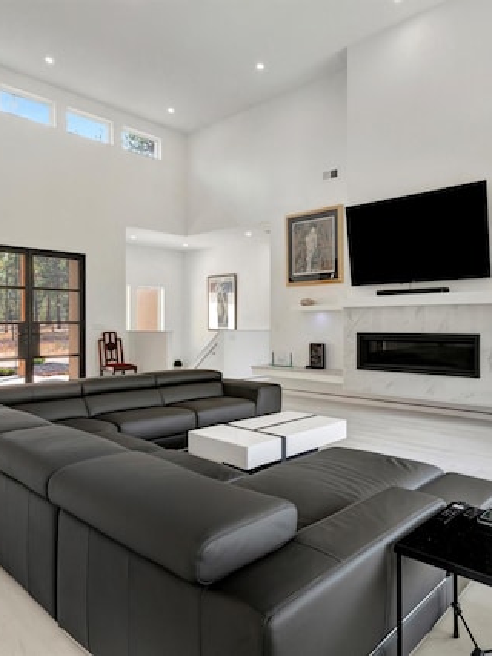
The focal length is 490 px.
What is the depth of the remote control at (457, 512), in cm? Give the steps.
Edges: (436, 517), (478, 508)
Actual size across the view ≈ 15.5 cm
Size in pixels = √((478 − 436)² + (517 − 508)²) = 43 px
Depth = focal length × actual size / size in pixels = 490 × 15.5 / 43 = 176.6 cm
